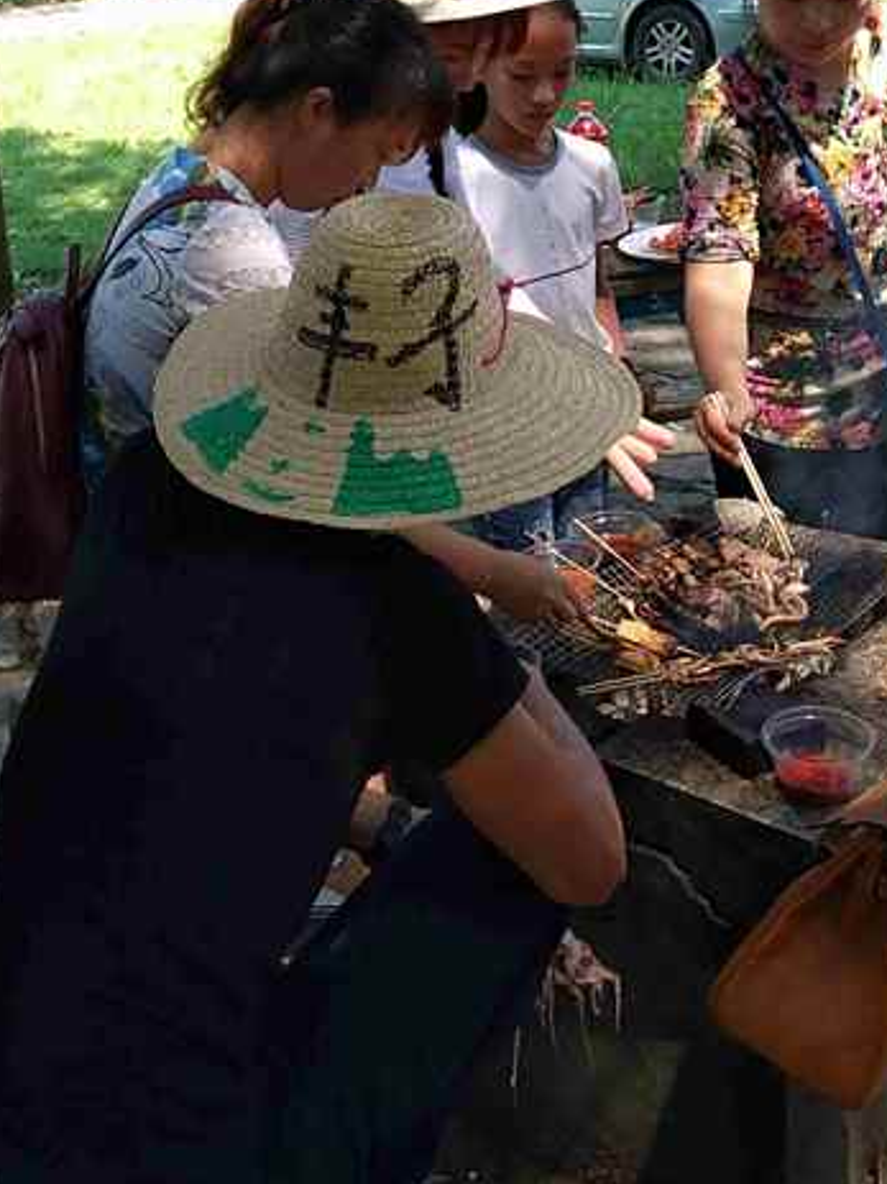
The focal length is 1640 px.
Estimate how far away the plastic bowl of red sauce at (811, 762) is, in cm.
214.1
